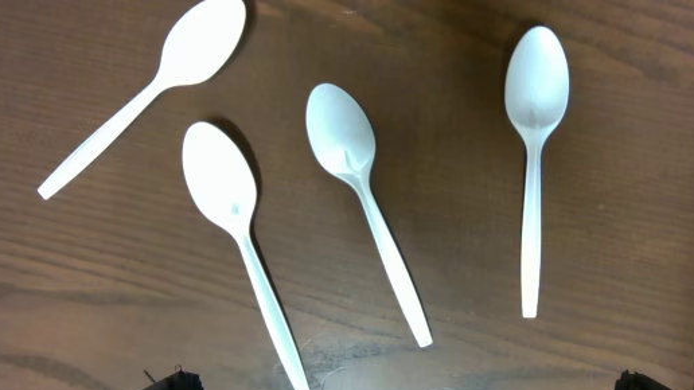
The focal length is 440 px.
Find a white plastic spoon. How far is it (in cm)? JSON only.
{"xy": [537, 78], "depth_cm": 25.3}
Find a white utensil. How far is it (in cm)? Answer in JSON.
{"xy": [205, 34], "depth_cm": 25.4}
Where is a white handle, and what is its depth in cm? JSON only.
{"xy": [268, 301], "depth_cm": 26.2}
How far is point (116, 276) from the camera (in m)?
0.263
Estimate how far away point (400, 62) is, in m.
0.265
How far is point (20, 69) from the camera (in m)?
0.264
